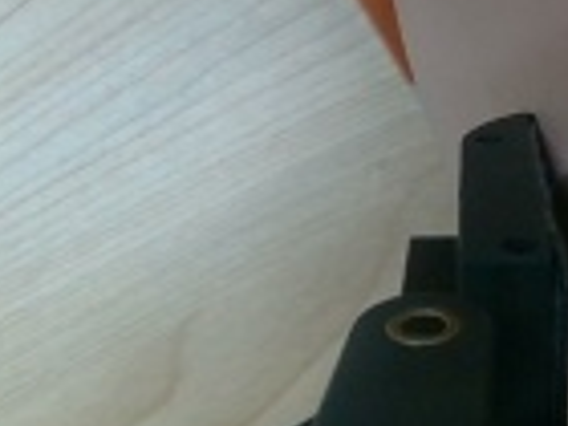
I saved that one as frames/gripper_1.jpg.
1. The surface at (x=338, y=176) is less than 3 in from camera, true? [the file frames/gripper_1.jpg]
no
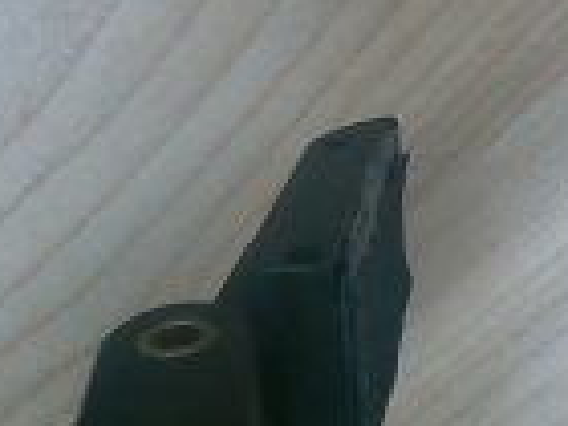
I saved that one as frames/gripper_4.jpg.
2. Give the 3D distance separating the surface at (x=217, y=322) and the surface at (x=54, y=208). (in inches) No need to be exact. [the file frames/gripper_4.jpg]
4 in
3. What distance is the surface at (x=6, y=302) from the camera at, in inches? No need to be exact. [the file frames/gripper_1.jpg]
8 in
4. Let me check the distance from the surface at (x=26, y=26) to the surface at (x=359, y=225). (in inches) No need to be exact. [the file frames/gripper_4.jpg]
4 in
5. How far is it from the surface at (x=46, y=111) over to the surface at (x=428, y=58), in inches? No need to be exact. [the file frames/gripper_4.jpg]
3 in
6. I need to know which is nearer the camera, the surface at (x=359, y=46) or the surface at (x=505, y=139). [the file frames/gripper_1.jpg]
the surface at (x=505, y=139)
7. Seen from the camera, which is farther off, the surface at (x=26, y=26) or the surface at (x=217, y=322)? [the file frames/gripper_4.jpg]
the surface at (x=26, y=26)
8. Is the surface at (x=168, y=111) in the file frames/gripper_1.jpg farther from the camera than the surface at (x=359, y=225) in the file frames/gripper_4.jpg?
yes
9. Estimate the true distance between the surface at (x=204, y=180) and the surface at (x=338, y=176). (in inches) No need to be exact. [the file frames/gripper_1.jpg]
1 in
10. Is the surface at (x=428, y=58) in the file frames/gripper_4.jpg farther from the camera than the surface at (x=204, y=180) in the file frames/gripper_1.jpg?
no
